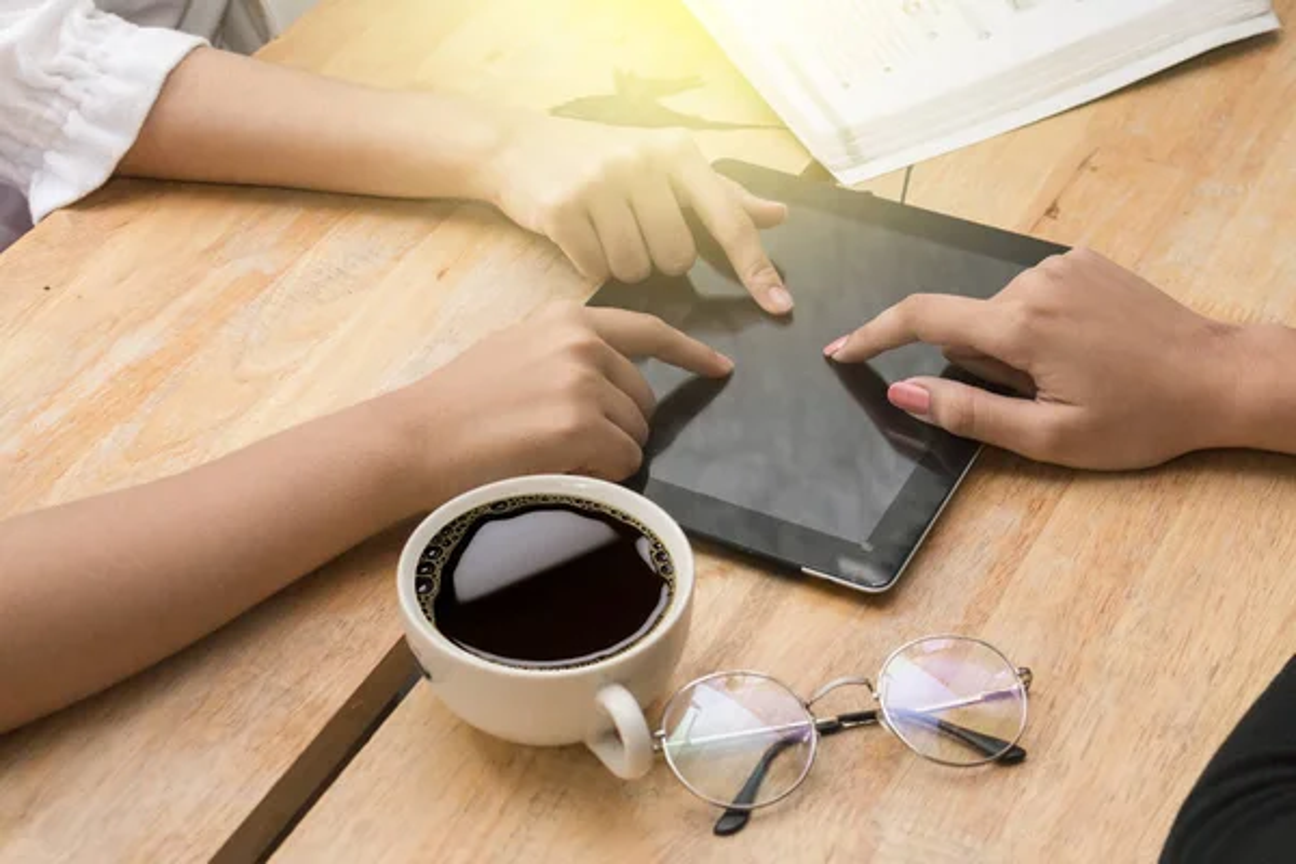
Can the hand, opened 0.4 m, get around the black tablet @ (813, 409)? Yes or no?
Yes.
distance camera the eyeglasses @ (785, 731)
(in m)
0.849
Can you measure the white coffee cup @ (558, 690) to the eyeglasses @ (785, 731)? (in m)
0.098
